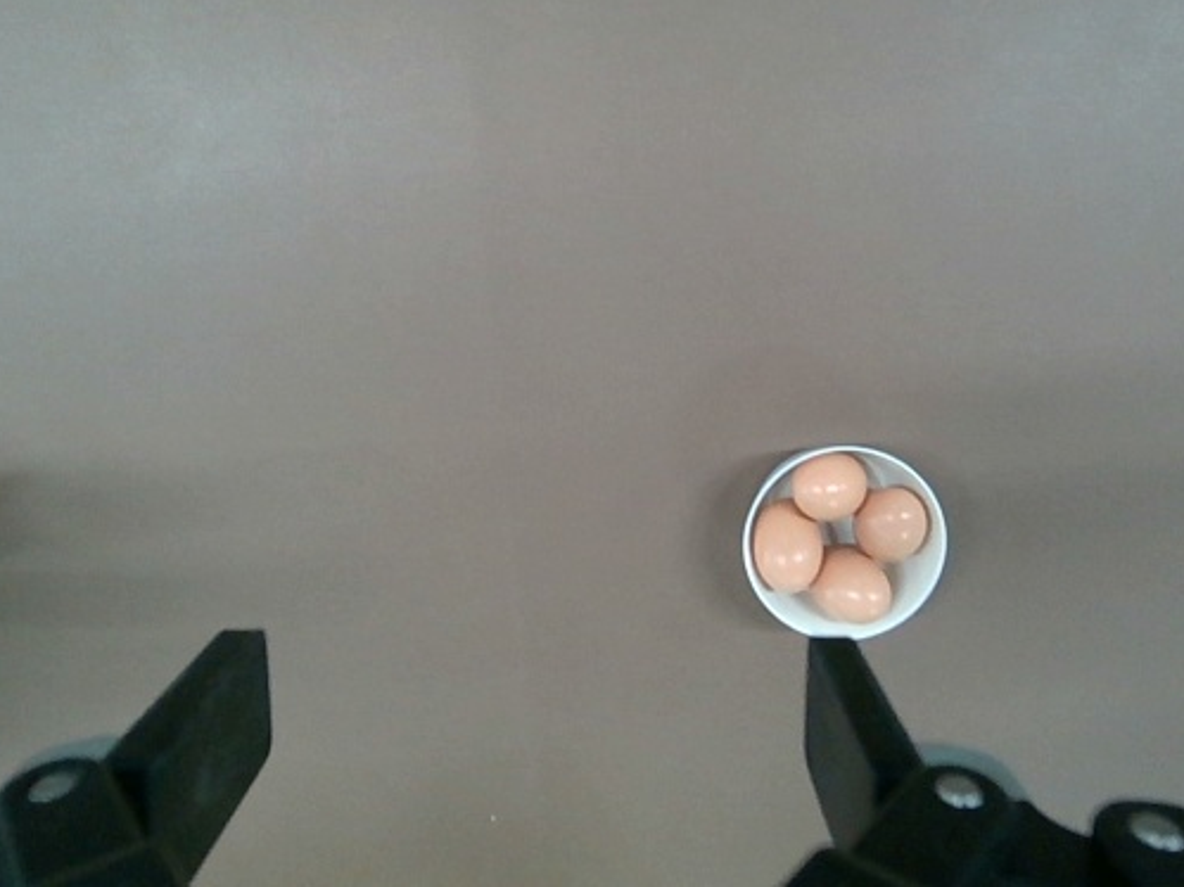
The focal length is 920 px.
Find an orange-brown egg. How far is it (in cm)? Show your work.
Position in the image: (786, 541)
Endpoints: (787, 501), (787, 591)
Size in pixels = 591 − 501 = 90 px
Actual size ≈ 5.2 cm
Distance = focal length × actual size / size in pixels = 920 × 5.2 / 90 = 53.2 cm
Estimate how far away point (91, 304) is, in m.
0.579
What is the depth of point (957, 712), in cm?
59.4
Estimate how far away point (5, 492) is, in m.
0.597
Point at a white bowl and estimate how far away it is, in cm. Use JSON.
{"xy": [914, 577], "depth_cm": 54.3}
